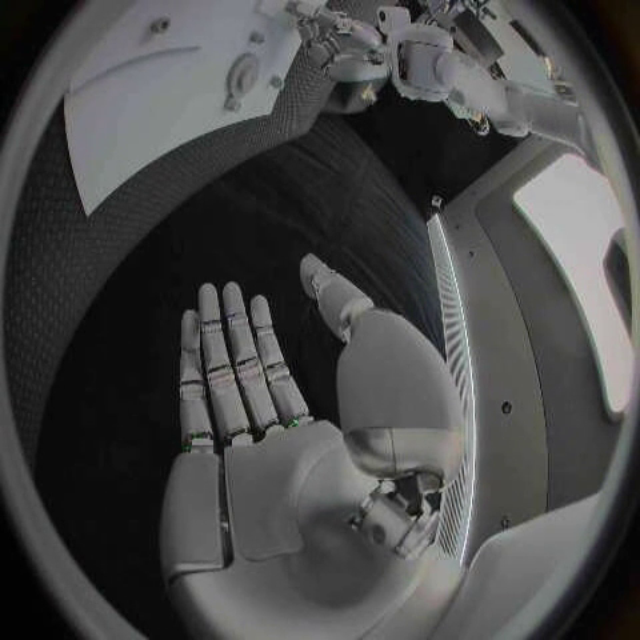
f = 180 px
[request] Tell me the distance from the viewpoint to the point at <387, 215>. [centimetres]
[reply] About 145 cm.
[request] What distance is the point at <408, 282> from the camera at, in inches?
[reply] About 52 in.
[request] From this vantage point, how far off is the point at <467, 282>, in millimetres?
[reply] About 1473 mm.
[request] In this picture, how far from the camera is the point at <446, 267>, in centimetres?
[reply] About 177 cm.
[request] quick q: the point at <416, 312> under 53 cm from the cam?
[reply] Nope.
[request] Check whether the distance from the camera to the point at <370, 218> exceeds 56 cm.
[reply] Yep.
